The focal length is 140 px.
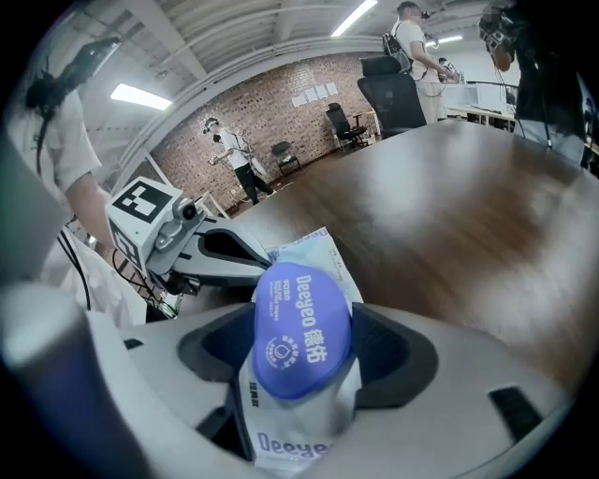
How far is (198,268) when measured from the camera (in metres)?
0.122

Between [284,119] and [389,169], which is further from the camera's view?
[284,119]

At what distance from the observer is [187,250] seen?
0.423 feet

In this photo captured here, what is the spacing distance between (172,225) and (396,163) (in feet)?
1.364

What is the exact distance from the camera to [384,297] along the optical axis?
4.51 inches

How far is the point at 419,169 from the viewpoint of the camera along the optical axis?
0.217 meters

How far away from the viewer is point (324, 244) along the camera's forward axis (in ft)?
0.483

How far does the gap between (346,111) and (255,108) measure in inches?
85.79

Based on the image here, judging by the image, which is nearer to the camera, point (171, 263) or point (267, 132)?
point (171, 263)

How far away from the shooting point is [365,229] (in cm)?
18.1

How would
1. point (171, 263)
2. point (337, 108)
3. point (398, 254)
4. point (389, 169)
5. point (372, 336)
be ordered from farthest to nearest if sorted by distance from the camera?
point (337, 108) > point (389, 169) > point (398, 254) > point (171, 263) > point (372, 336)

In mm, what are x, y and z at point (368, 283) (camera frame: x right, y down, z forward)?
(68, 50, 131)

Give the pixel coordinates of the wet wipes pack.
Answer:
(280, 440)

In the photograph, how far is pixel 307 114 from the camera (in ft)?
8.701

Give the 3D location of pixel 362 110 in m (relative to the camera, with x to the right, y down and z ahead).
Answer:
(1.587, -3.200, 2.743)

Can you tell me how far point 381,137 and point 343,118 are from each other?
1190mm

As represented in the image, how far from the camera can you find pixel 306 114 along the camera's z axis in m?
2.648

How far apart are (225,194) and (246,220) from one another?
11.008 feet
